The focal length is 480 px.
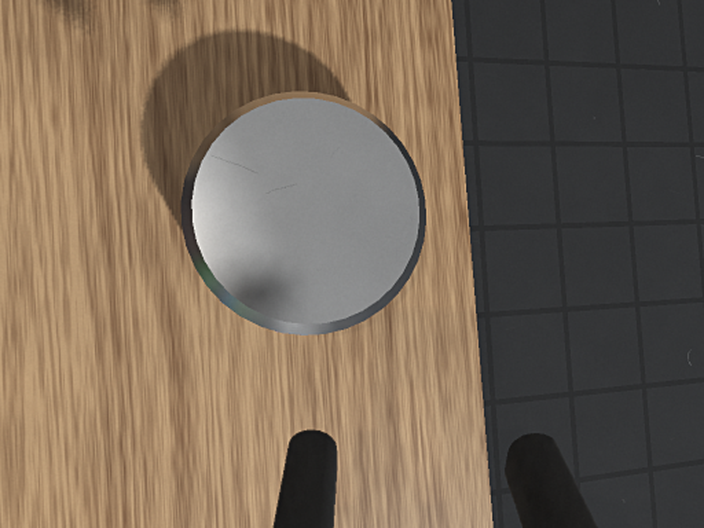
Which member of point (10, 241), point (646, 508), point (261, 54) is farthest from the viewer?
point (646, 508)

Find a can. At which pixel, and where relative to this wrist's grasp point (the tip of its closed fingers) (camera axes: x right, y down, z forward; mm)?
(303, 213), offset (-28, -47, 83)

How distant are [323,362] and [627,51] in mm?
207

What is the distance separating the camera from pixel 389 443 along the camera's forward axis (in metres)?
0.197

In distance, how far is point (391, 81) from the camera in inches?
8.10

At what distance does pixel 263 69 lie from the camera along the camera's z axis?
195 millimetres

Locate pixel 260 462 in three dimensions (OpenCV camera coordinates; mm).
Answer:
(-36, 78, 187)

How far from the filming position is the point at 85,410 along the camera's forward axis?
176 millimetres

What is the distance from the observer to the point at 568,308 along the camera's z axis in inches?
8.55

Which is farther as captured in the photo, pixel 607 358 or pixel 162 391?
pixel 607 358

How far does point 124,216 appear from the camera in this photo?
0.182 metres

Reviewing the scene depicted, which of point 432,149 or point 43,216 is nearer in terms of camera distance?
point 43,216

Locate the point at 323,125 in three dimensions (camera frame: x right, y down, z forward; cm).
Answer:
(-1.0, -4.7, 16.3)

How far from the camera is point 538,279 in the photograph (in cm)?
21.5

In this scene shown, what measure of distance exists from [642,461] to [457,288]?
12.1 cm

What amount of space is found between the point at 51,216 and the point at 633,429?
0.263 m

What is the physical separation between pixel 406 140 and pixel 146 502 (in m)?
0.176

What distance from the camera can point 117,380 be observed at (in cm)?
17.8
